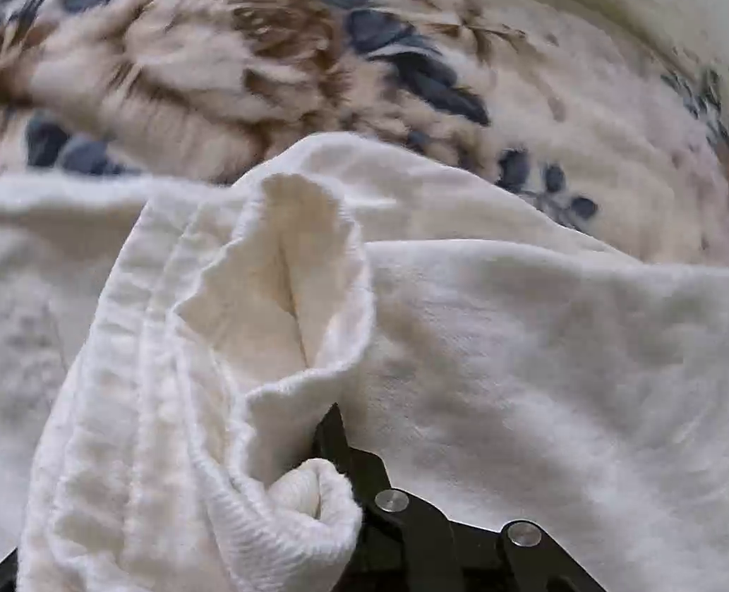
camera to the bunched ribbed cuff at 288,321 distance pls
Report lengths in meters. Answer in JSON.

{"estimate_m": 0.112}

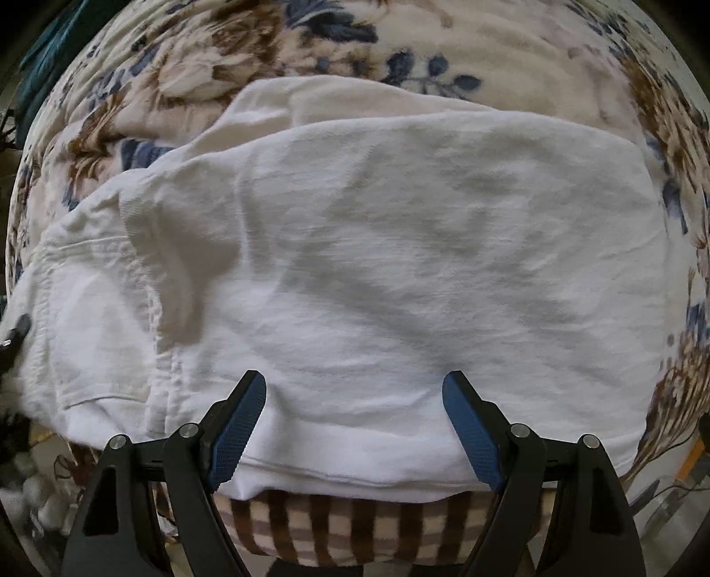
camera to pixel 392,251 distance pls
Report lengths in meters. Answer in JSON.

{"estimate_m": 0.101}

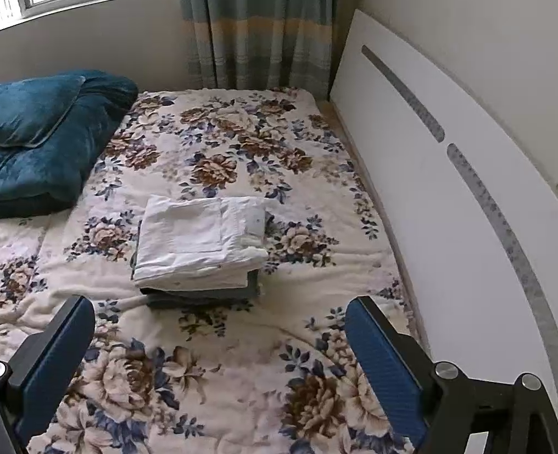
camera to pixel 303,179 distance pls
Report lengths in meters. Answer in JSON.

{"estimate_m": 1.340}

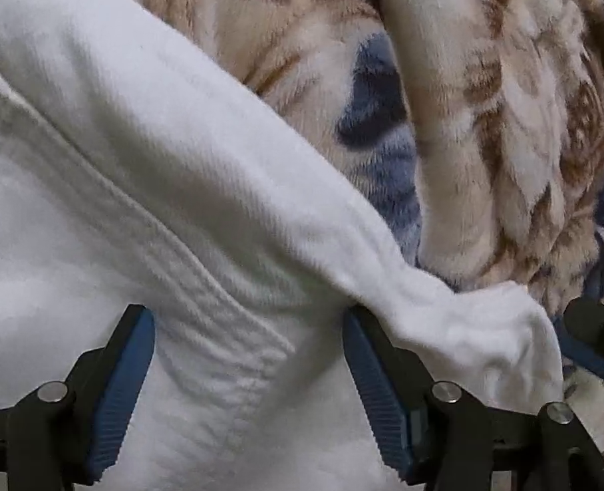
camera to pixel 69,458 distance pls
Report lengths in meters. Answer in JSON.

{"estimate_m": 0.056}

